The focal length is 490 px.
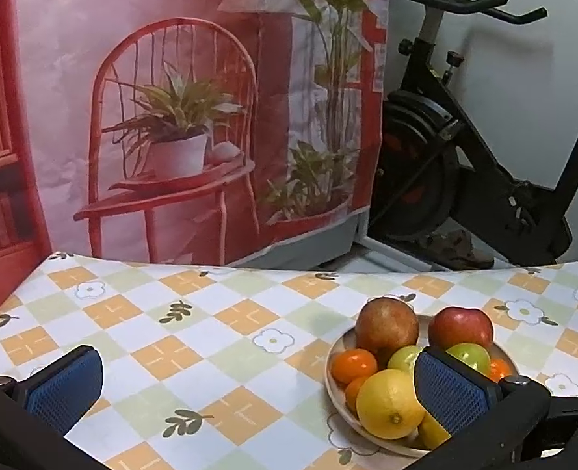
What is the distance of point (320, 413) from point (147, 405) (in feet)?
0.521

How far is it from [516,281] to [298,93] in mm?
742

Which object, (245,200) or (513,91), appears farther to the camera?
(513,91)

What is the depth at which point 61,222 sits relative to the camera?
83.5 centimetres

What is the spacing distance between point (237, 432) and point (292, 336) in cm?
14.7

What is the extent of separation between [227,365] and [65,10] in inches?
25.15

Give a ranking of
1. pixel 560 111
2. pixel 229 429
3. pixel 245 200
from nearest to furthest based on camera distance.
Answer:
pixel 229 429 → pixel 245 200 → pixel 560 111

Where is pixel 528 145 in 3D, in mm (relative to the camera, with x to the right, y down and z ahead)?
(805, -297, 1470)

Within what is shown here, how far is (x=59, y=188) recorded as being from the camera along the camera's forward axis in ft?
2.661

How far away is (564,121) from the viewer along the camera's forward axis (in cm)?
135.7

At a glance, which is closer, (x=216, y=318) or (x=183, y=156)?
(x=216, y=318)

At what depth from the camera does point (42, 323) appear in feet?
1.668

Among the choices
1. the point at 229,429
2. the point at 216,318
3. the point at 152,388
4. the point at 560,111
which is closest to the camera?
the point at 229,429

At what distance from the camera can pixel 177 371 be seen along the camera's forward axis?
46.1 cm

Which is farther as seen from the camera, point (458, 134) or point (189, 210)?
point (458, 134)

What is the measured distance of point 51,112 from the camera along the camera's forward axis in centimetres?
75.0

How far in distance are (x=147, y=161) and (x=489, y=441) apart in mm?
937

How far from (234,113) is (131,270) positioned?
0.536m

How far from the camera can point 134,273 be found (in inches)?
24.56

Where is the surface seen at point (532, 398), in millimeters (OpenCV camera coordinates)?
(50, 33, 87)

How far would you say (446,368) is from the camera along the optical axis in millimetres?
119

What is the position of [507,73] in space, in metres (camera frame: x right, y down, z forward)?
(0.740, -0.539, 1.458)

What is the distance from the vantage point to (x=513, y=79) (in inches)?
56.94
